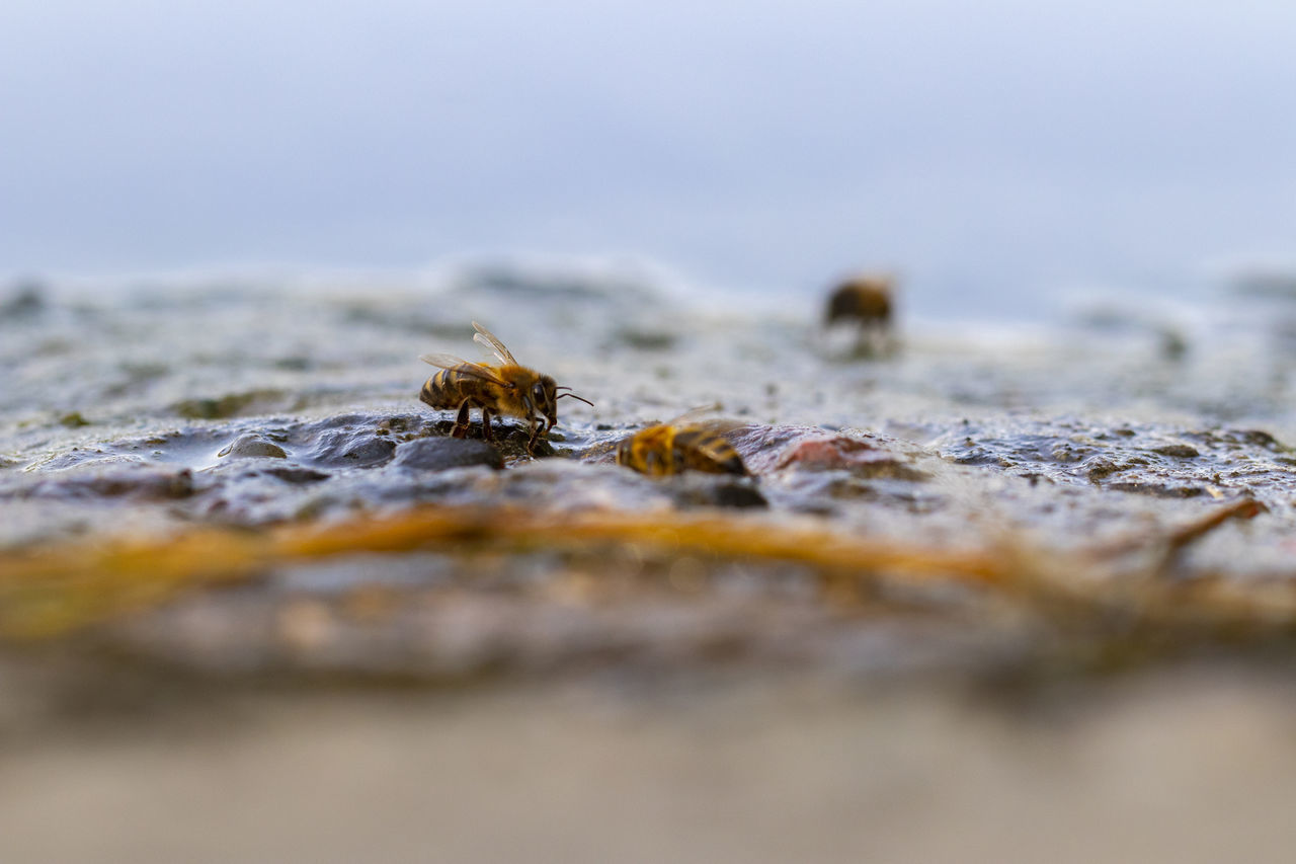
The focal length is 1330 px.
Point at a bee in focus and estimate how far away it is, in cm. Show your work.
Location: (494, 389)
Edges: (419, 359), (592, 403)
Size in pixels = √((592 − 419)² + (403 − 359)²) = 179 px
True size ≈ 1.6 cm
Depth = focal length × true size ÷ size in pixels = 1330 × 1.6 ÷ 179 = 11.9 cm
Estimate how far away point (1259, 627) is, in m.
0.072
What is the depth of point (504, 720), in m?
0.067
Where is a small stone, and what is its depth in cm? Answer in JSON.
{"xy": [446, 454], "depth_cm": 10.5}
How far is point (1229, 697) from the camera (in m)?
0.068
